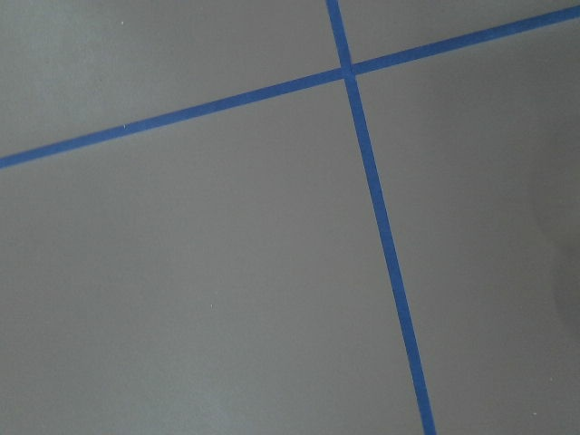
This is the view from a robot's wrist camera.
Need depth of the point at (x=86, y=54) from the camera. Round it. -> 15 inches
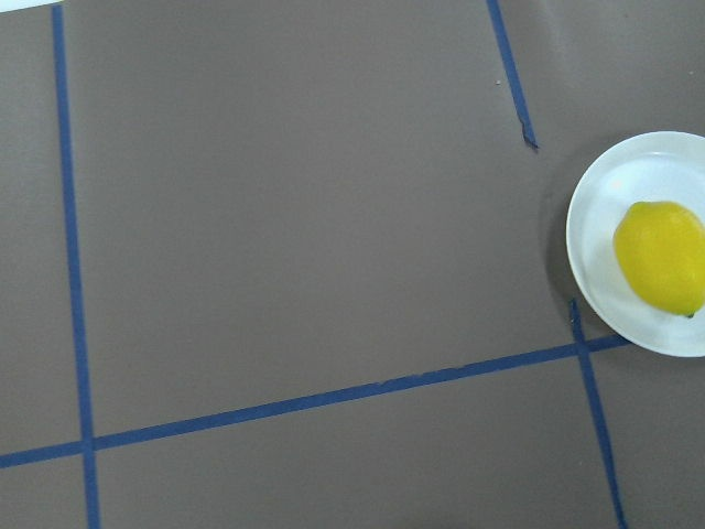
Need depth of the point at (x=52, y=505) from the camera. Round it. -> 15 inches
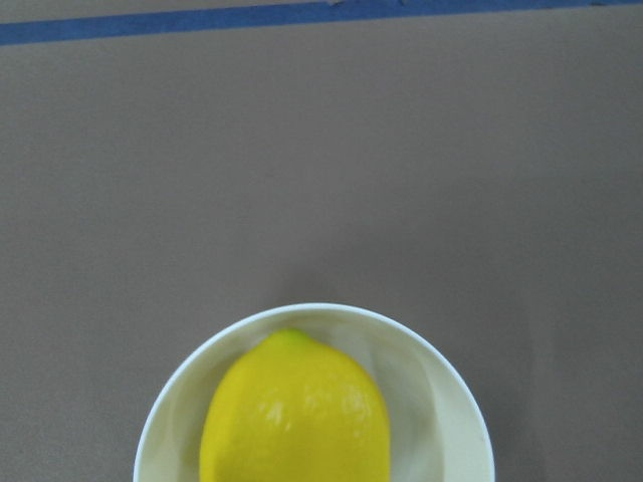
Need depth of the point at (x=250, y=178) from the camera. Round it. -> 8 inches
